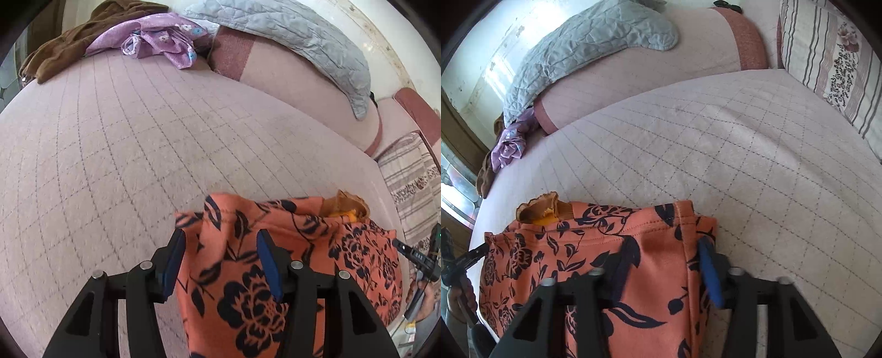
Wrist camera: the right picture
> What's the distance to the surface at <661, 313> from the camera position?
approximately 85 millimeters
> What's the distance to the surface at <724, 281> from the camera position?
approximately 73 millimeters
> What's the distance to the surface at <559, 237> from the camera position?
approximately 157 millimeters
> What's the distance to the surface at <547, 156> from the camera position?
approximately 314 millimeters
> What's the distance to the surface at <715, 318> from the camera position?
approximately 91 millimeters
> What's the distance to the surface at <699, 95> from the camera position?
approximately 250 millimeters
